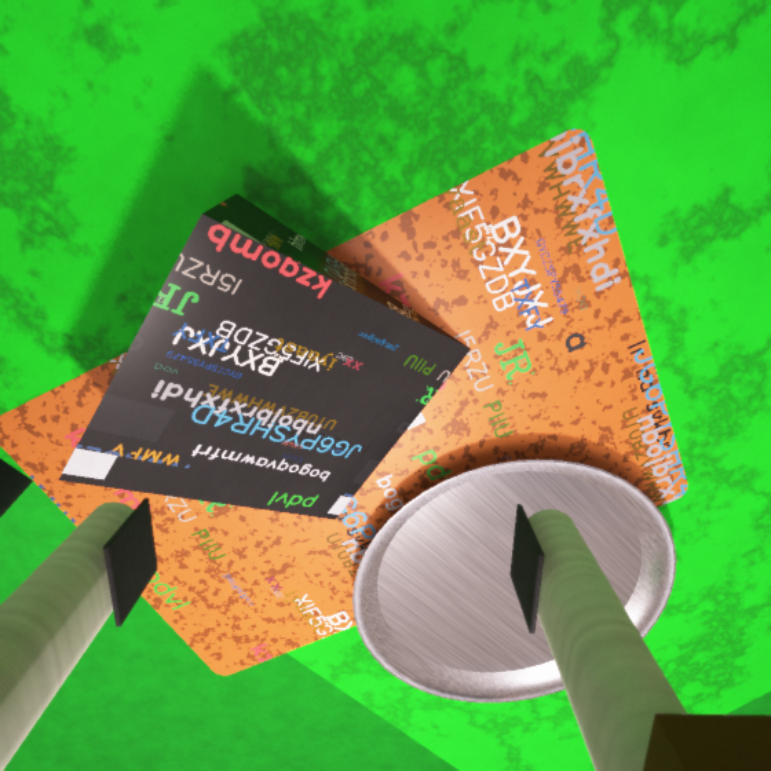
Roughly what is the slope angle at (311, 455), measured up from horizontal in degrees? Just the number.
25
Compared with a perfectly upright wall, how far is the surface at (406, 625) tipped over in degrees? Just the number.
90
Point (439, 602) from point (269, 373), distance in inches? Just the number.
9
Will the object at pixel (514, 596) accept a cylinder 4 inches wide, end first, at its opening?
yes
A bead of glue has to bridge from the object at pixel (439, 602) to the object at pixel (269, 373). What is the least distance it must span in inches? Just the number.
1
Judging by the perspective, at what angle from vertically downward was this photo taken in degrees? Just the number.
26
